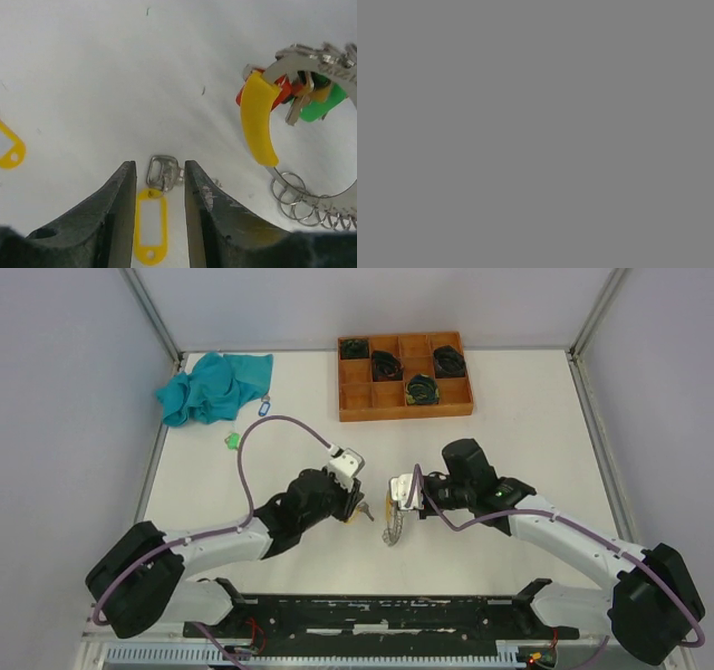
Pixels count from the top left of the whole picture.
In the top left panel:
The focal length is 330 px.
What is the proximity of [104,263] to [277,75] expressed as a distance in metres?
0.132

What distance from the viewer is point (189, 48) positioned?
0.249 meters

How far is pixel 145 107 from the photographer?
0.774 feet

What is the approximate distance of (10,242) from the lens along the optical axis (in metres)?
0.034

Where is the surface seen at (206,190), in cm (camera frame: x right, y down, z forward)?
(0.9, 1.8, 10.7)

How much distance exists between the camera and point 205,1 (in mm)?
260

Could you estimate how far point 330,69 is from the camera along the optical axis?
0.473 feet

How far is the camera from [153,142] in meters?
0.231

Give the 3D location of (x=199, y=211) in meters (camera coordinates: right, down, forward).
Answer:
(0.005, 0.021, 0.090)

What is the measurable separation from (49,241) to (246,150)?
0.188m

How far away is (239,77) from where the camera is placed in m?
0.248

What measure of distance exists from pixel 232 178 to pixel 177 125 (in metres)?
0.054

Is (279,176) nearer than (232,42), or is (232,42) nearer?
(279,176)

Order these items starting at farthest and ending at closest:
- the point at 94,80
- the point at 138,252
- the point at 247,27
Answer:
the point at 247,27
the point at 94,80
the point at 138,252

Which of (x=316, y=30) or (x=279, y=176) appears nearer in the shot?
(x=279, y=176)

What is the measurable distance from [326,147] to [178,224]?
0.398 ft

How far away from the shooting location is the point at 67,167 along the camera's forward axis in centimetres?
22.1

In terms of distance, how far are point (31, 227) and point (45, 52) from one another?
0.123 metres

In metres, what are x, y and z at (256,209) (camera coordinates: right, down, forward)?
(0.053, 0.052, 0.229)

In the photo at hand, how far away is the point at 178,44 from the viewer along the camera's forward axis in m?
0.249

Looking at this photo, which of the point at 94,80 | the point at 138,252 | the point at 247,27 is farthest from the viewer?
the point at 247,27

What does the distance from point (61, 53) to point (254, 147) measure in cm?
15.3

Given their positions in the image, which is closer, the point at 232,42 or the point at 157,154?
the point at 157,154
